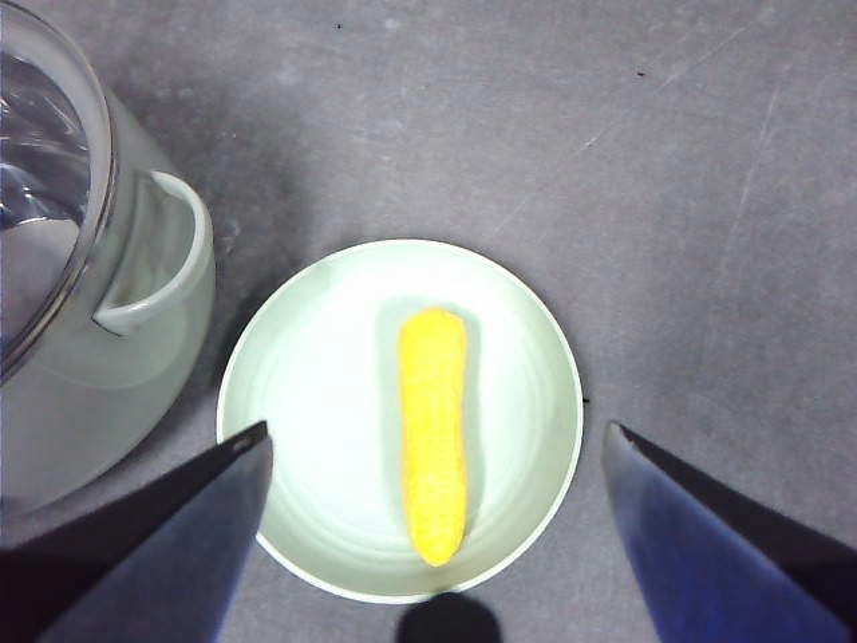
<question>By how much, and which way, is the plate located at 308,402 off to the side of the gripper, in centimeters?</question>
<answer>7.7 to the left</answer>
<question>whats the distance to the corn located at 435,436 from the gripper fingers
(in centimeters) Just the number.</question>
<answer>18.6</answer>
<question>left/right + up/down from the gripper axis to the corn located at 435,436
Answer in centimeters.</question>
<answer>0.1 to the left / 9.9 down</answer>
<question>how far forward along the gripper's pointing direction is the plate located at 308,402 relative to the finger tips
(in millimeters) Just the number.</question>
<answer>201</answer>
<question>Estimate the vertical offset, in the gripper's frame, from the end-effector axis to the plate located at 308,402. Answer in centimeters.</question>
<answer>10.3 down</answer>
